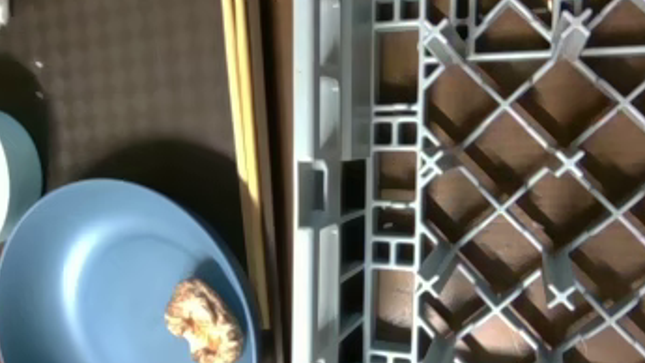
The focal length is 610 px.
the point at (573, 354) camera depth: 33 centimeters.
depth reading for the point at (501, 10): 32 centimeters.
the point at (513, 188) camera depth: 34 centimeters.
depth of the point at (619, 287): 32 centimeters.
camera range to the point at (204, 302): 37 centimeters.
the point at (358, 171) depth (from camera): 34 centimeters.
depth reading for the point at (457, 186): 34 centimeters.
